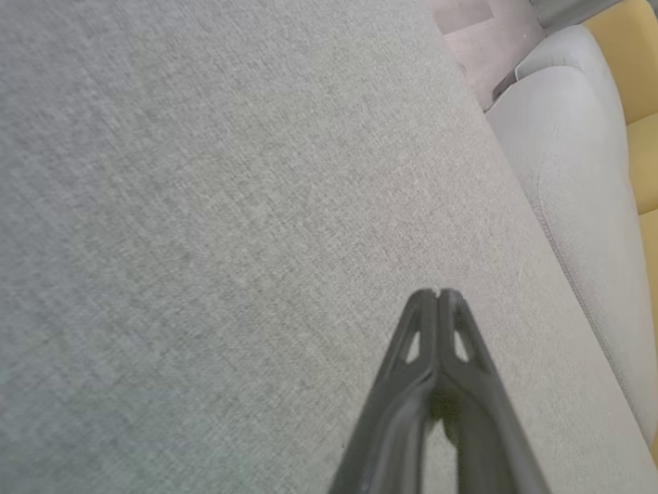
When you look at this picture and think about how far things are from the camera, which would you say is nearer, the surface at [290, 72] or the surface at [58, 217]? surface at [58, 217]
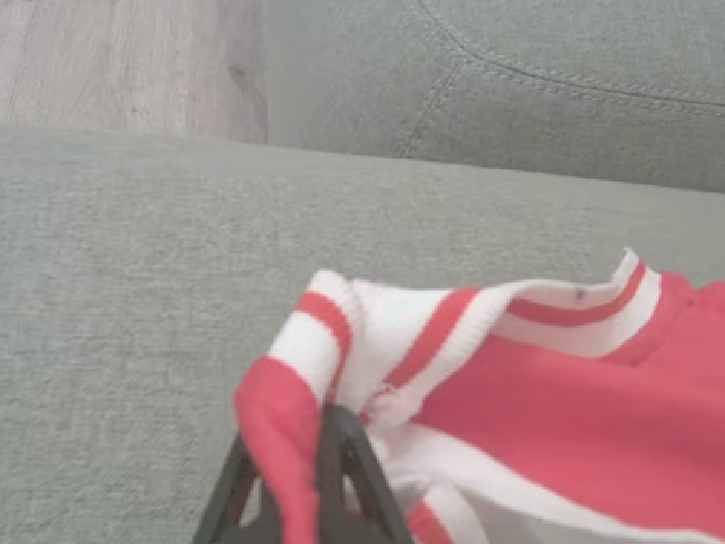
When you look at this picture and think about how far things are from the camera, which would you say is nearer, the surface at [578, 69] or the surface at [290, 52]? surface at [578, 69]
